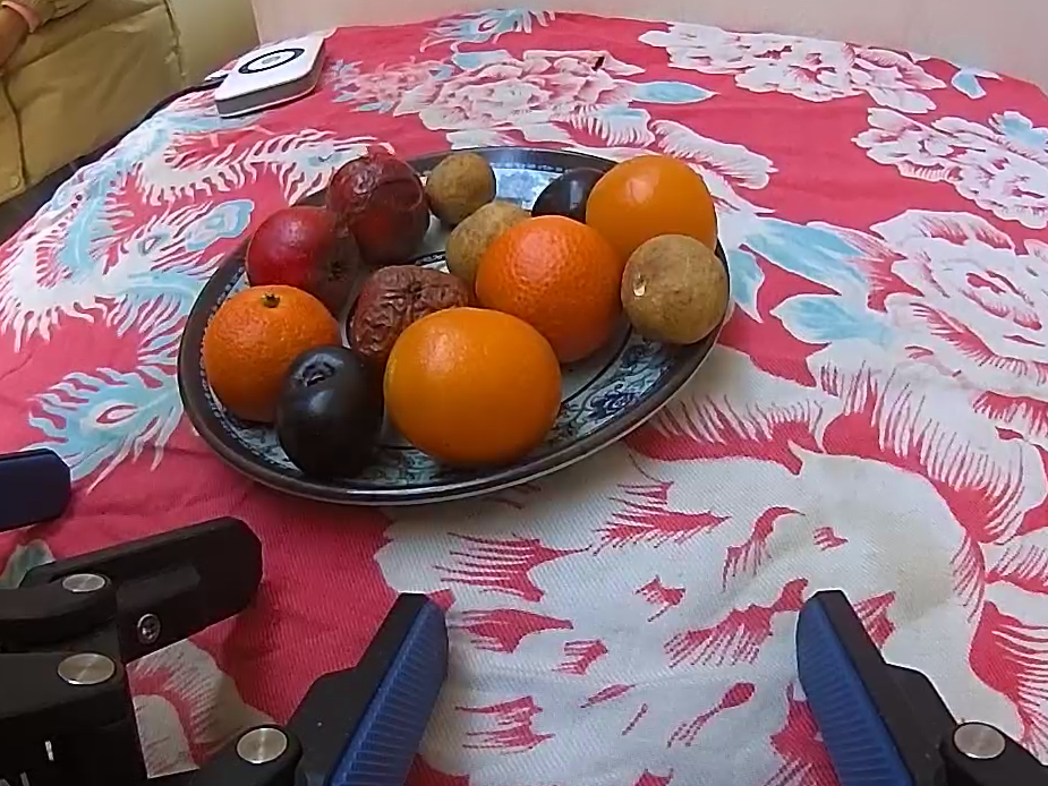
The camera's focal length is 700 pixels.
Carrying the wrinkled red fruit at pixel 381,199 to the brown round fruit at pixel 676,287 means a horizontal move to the right in the frame.
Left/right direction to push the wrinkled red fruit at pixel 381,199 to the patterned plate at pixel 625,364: right.
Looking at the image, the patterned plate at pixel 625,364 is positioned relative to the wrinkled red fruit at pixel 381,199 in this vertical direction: down.
